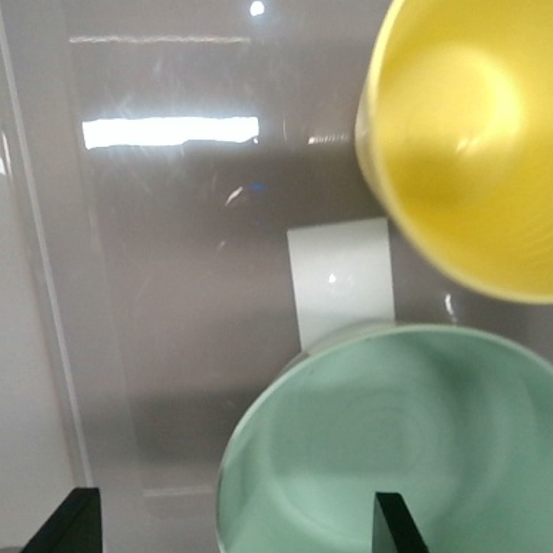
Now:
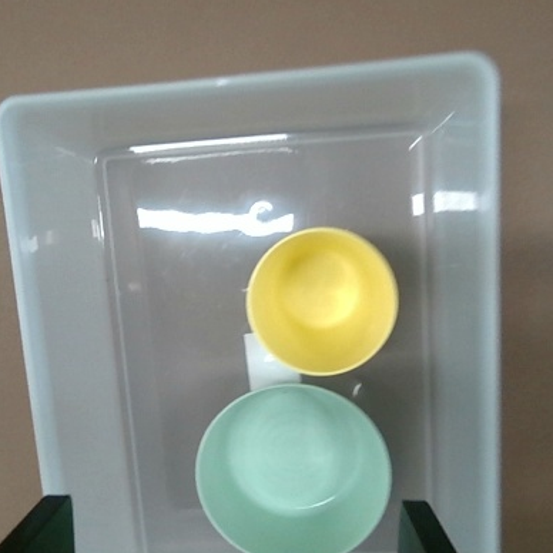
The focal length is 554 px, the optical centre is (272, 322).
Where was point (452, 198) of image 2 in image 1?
out of view
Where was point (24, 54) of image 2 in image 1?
out of view
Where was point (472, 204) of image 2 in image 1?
out of view
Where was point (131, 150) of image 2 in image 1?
out of view
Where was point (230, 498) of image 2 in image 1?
[271, 534]
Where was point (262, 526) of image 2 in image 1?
out of view
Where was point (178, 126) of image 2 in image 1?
out of view
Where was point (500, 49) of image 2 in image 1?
out of view
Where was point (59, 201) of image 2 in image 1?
out of view
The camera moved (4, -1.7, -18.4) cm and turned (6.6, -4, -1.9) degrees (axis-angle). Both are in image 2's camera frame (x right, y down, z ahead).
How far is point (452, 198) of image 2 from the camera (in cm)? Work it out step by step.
In image 1: out of view, so can't triangulate
Depth: about 32.3 cm
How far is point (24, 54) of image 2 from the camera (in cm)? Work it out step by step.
In image 1: out of view, so can't triangulate
Depth: about 36.2 cm
